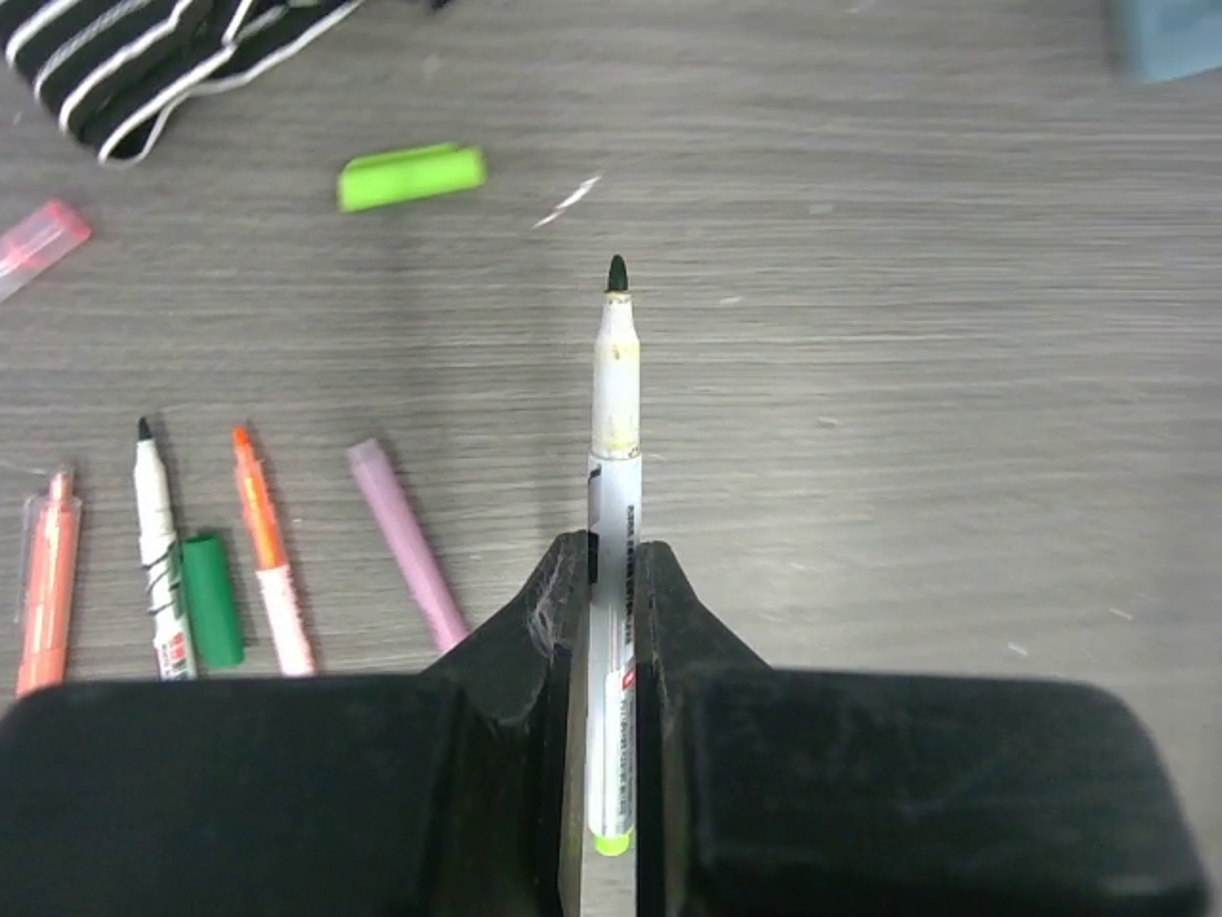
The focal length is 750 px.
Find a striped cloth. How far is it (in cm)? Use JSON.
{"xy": [111, 65], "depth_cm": 19.2}
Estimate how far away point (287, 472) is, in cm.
23.7
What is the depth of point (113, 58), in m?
0.193
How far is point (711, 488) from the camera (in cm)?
25.7
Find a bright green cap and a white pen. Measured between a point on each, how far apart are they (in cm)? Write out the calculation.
Bright green cap: pixel (396, 176), depth: about 21.6 cm
White pen: pixel (159, 539), depth: about 22.7 cm
Offset in the image plane: about 13.1 cm
Depth offset = 22.7 - 21.6 = 1.1 cm
Total distance = sqrt(offset in the image plane^2 + depth offset^2) = sqrt(13.1^2 + 1.1^2) = 13.1 cm
